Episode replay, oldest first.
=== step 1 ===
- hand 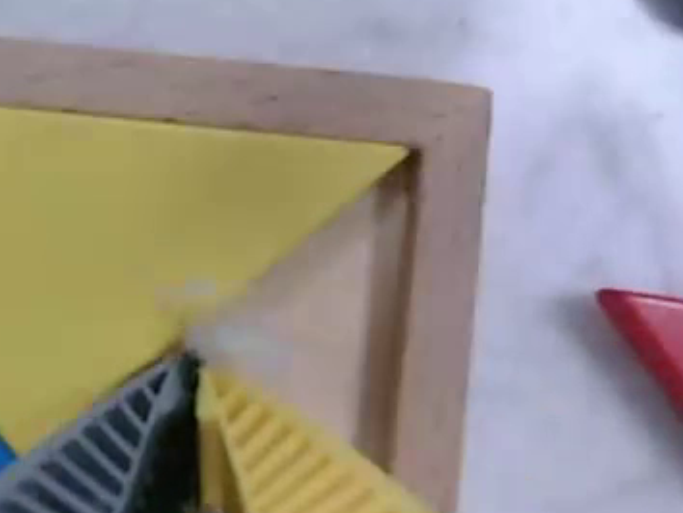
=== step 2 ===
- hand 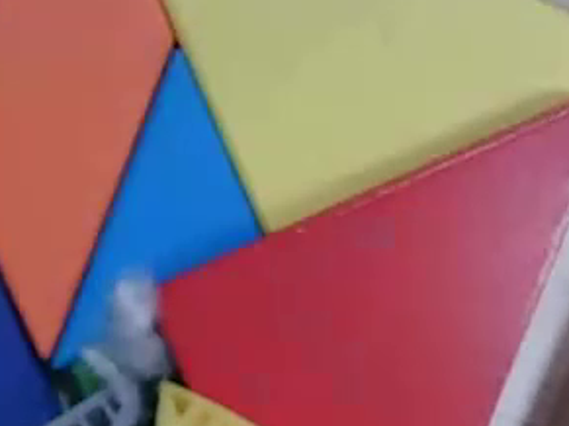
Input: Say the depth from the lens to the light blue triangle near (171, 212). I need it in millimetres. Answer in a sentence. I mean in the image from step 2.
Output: The z-distance from the camera to the light blue triangle near (171, 212) is 122 mm.
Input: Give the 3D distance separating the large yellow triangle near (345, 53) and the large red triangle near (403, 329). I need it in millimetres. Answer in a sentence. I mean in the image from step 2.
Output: In the real scene, the large yellow triangle near (345, 53) and the large red triangle near (403, 329) are separated by 39 mm, point to point.
